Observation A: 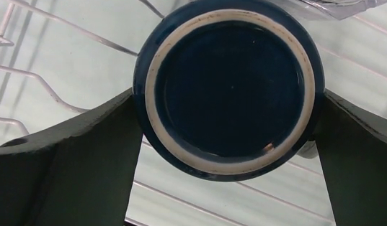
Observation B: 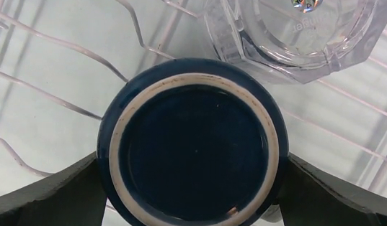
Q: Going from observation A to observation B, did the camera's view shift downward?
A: no
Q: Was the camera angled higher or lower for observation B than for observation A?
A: higher
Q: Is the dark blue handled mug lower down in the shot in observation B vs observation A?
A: yes
